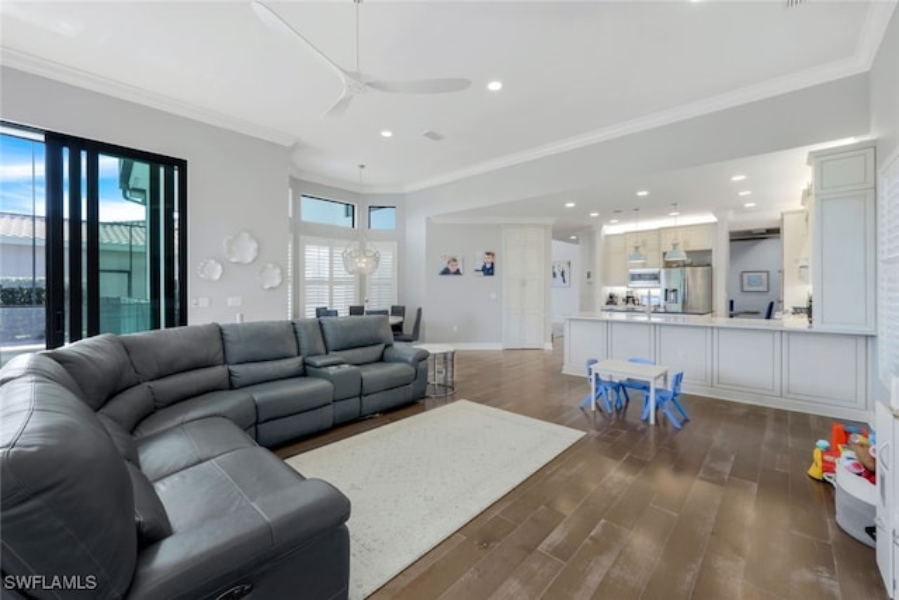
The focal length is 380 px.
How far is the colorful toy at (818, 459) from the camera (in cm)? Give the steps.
Edges: (822, 439), (815, 480)
Real size ≈ 29.1 cm
Apparent size = √((822 - 815)² + (480 - 439)²) = 42 px
Distance = focal length × real size / apparent size = 380 × 29.1 / 42 = 263.3 cm
